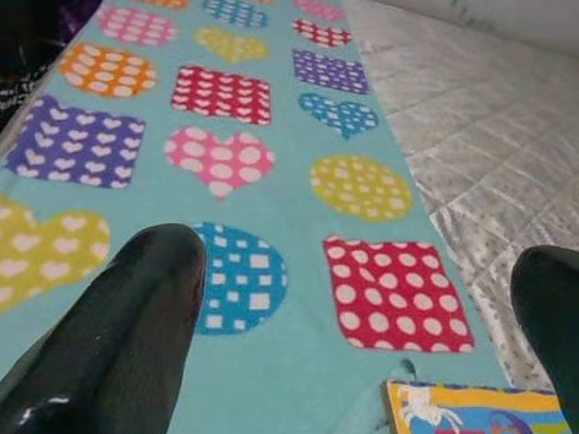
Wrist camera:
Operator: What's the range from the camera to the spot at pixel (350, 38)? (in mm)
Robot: 1033 mm
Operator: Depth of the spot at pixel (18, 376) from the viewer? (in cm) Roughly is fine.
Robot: 6 cm
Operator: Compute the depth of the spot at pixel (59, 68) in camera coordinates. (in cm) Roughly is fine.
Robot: 65 cm
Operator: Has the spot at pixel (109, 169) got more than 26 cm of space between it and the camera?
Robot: yep
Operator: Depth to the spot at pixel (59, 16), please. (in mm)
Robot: 1114 mm
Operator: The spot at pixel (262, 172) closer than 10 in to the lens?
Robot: nope
